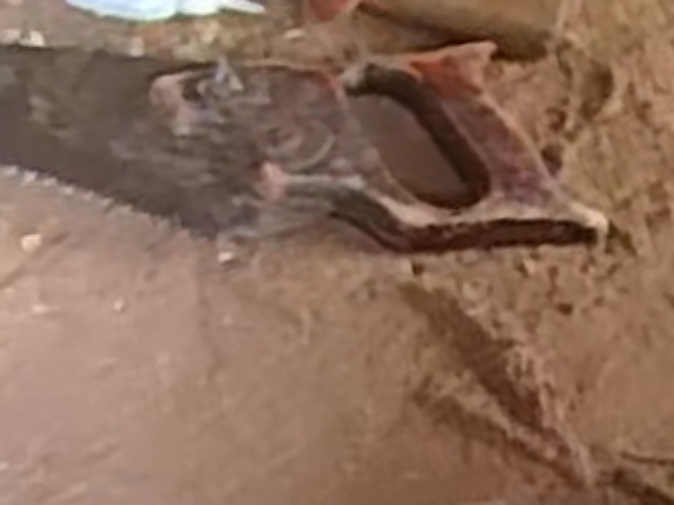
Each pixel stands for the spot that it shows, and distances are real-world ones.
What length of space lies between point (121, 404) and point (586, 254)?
193 millimetres

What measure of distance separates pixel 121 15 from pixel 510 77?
16.8cm

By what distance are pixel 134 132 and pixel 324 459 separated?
0.150m

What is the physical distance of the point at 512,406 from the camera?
1.869 feet

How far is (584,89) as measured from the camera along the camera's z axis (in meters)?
0.666

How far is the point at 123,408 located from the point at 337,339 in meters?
0.086

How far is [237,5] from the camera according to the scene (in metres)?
0.646

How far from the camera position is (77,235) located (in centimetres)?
58.8

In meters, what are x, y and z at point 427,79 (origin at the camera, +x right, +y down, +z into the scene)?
(0.037, -0.071, 0.631)

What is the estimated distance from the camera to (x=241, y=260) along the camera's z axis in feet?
1.916

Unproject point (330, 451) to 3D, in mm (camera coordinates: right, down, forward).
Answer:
(-3, 72, 554)

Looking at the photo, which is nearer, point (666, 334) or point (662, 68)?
point (666, 334)

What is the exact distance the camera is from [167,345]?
568 mm

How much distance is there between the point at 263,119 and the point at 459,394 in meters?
0.130

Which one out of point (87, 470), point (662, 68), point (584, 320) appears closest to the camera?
point (87, 470)

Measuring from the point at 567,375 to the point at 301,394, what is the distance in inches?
3.92

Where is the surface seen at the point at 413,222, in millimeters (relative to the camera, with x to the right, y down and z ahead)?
(29, -11, 594)

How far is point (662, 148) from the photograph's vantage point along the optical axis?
653 millimetres

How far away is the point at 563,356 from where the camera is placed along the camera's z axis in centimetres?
58.5

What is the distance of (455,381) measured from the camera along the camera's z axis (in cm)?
57.4

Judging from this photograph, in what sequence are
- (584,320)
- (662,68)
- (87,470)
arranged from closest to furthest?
(87,470) < (584,320) < (662,68)

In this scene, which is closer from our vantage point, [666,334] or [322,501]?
[322,501]

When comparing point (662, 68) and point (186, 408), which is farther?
point (662, 68)
